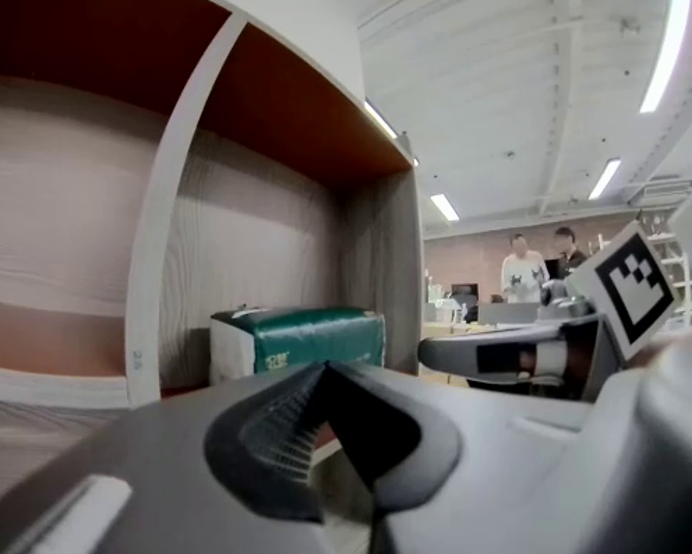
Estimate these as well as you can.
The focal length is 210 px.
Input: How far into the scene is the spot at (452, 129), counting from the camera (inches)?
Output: I'd say 77.4 in.
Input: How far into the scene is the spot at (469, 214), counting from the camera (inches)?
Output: I'd say 163.7 in.
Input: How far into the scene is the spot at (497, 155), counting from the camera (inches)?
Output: I'd say 89.8 in.
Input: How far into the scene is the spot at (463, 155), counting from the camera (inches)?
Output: I'd say 94.4 in.
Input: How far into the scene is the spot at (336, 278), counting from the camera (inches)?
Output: I'd say 12.9 in.
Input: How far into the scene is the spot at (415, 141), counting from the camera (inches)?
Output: I'd say 88.5 in.
